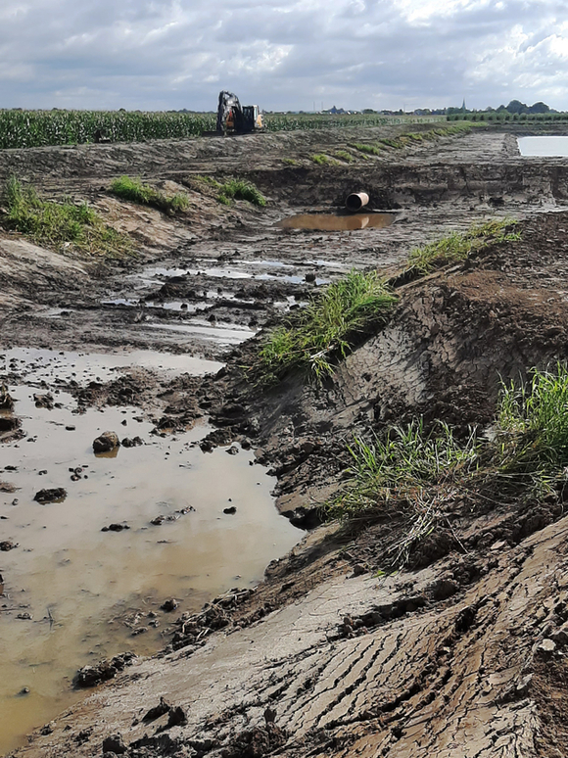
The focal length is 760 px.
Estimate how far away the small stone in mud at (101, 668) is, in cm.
434.0
